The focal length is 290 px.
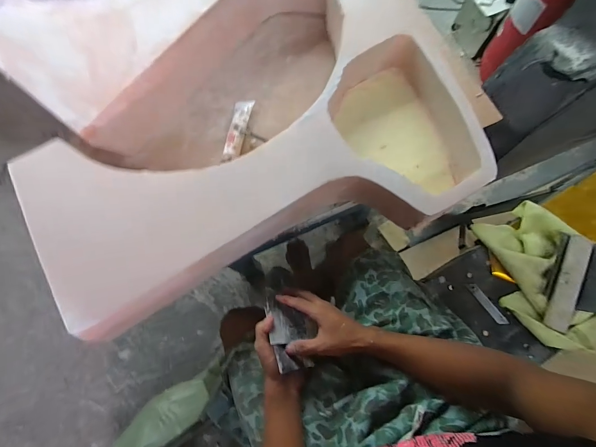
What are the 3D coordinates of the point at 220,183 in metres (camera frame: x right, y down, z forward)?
(-0.136, -0.071, 0.518)

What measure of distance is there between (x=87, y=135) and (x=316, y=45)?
57.9 cm

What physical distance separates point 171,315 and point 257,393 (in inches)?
36.89

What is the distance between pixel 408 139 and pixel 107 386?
59.51 inches

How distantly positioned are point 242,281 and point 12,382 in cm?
114.3

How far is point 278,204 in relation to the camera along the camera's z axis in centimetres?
51.3

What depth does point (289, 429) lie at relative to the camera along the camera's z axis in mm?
462

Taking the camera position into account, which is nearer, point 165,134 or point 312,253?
point 165,134

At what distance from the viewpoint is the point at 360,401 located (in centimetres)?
48.3

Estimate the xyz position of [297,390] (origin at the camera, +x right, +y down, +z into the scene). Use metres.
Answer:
(-0.001, 0.279, 0.493)

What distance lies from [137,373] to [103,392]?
0.187 m

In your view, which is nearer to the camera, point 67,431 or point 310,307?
point 310,307

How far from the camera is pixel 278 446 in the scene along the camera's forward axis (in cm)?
44.7

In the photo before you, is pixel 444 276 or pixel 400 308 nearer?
pixel 400 308

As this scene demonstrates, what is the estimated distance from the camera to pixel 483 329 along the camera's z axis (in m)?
0.616

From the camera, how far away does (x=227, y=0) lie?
0.625 m

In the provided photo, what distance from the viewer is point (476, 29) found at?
150.5cm

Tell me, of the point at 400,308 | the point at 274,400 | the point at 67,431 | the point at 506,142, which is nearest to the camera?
the point at 274,400

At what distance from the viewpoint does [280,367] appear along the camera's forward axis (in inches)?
18.22

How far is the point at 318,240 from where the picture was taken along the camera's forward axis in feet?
4.352

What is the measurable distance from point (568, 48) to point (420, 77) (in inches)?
18.72

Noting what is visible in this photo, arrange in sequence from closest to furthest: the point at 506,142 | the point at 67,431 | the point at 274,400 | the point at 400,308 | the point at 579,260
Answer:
the point at 274,400 → the point at 400,308 → the point at 579,260 → the point at 506,142 → the point at 67,431

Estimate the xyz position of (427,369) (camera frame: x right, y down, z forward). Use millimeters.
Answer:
(204, 229, 463)
